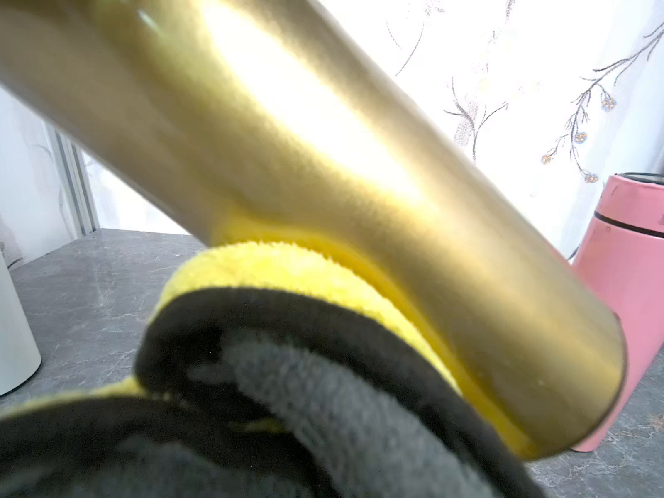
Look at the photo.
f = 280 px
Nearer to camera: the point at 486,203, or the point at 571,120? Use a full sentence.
Out of the point at 486,203 and the point at 571,120, closest to the camera is the point at 486,203.

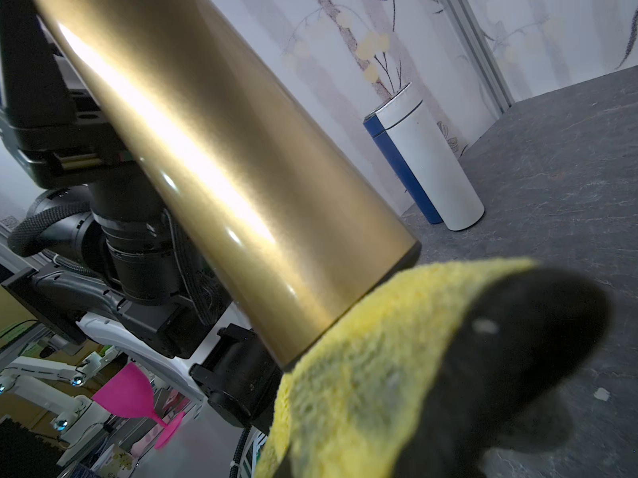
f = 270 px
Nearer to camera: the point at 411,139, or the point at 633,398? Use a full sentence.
Out of the point at 411,139 and the point at 633,398, closest to the camera is the point at 633,398.

